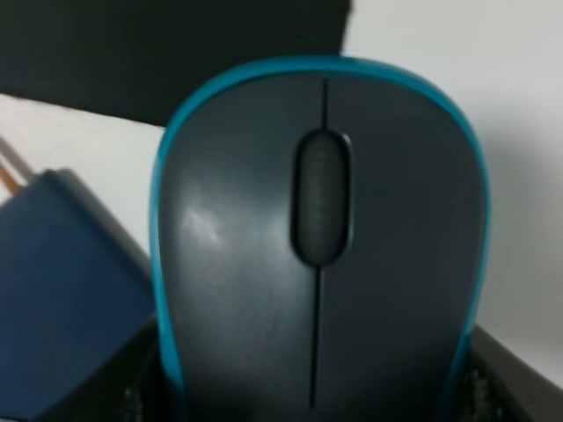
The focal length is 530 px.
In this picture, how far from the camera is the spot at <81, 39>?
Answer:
19.9 cm
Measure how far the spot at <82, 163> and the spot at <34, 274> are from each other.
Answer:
5.3 cm
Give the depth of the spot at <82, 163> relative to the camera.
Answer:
22.7 cm
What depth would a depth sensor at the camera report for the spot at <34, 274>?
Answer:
23.3 cm
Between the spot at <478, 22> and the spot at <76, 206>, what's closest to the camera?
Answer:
the spot at <478, 22>
